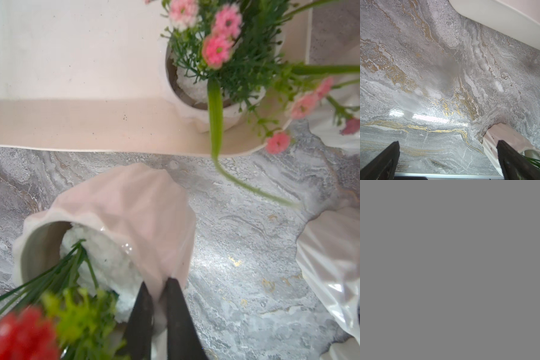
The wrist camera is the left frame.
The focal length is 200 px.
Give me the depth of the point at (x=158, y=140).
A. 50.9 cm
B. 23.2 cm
B. 23.2 cm
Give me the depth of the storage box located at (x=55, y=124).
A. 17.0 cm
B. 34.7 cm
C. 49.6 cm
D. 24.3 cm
D. 24.3 cm
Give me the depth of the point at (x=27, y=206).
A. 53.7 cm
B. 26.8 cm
B. 26.8 cm
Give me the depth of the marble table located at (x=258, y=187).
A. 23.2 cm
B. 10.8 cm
A. 23.2 cm
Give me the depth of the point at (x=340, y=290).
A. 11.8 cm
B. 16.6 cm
B. 16.6 cm
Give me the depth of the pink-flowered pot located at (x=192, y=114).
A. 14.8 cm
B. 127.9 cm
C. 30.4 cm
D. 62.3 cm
A. 14.8 cm
